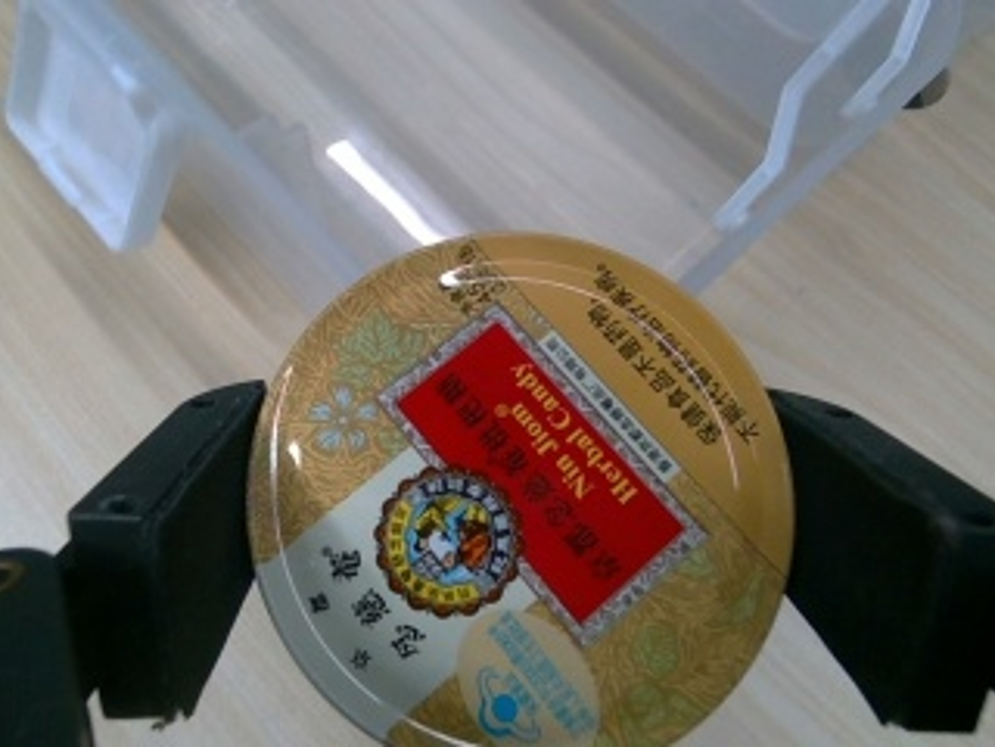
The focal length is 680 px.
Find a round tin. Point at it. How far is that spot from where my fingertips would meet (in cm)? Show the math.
Where the fingertips would meet: at (493, 412), depth: about 11.2 cm
Round tin: at (520, 502), depth: about 8.0 cm
Ahead = object depth - fingertip depth = 8.0 - 11.2 = -3.2 cm
Right of the fingertips: about 0.1 cm
Down from the fingertips: about 0.9 cm
Total distance = sqrt(ahead^2 + right^2 + down^2) = sqrt((-3.2)^2 + 0.1^2 + 0.9^2) = 3.3 cm
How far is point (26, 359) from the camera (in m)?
0.247
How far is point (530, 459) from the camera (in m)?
0.080
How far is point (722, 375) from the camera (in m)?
0.083
